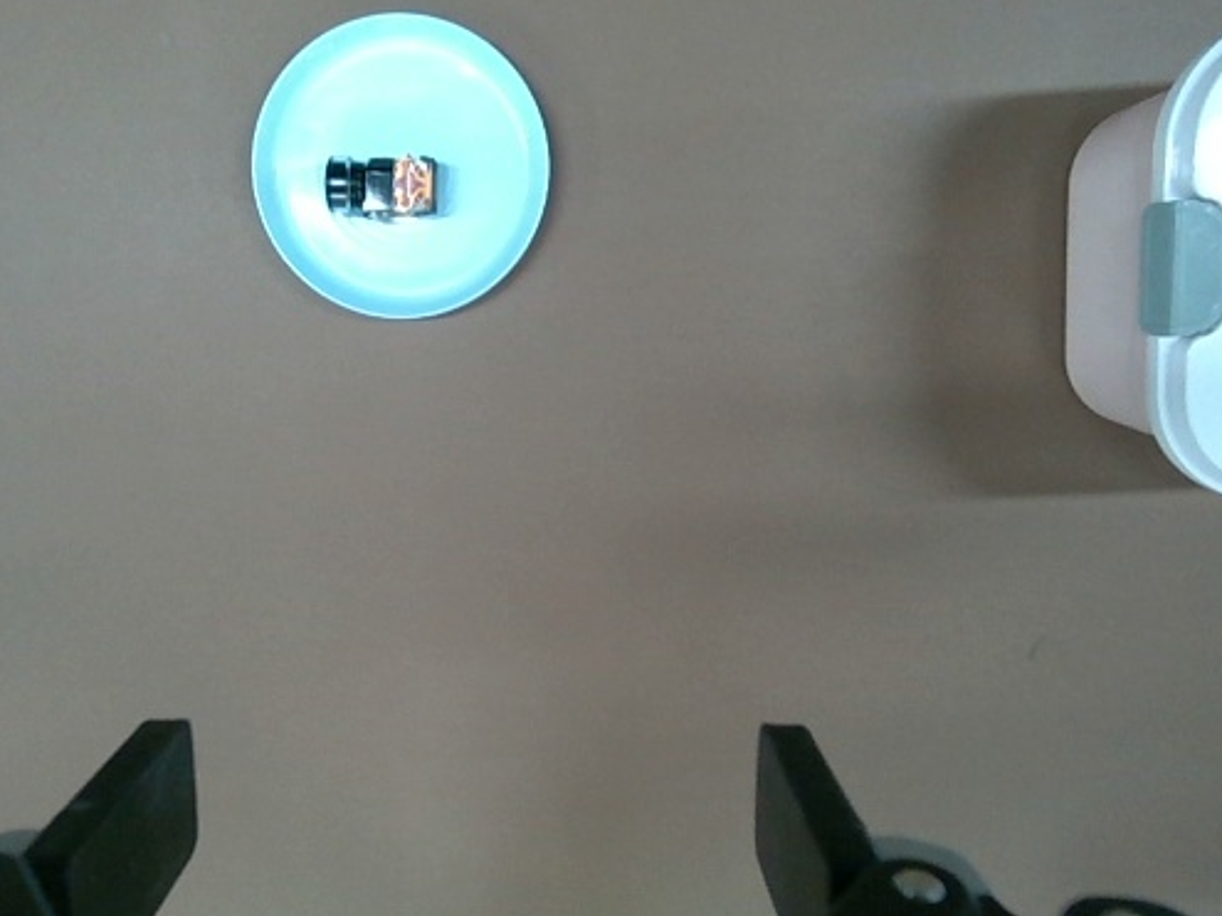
[request] How wide must the gripper open to fit around the blue plate?
[reply] To fit around the blue plate, the fingers should spread 0.185 m.
